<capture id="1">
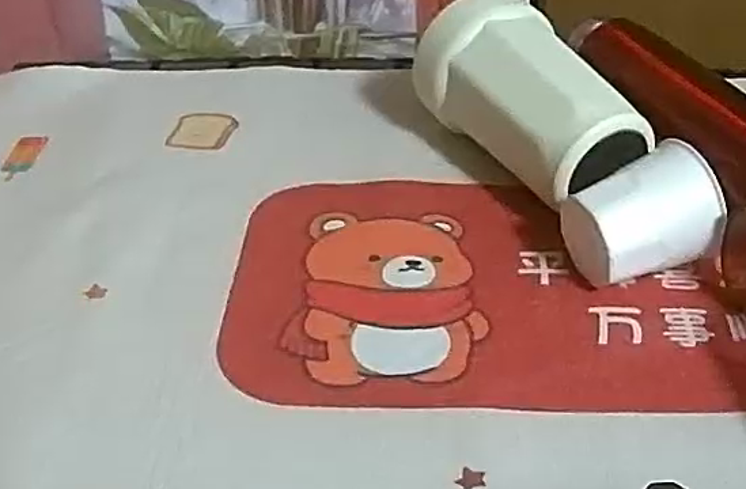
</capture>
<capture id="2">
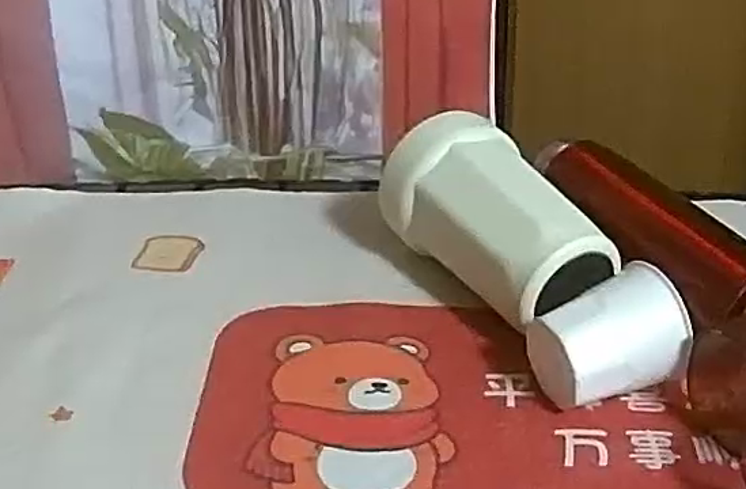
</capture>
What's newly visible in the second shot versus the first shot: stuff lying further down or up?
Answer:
up
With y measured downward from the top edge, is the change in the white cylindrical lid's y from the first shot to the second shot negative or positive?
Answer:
positive
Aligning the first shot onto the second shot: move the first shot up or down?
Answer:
down
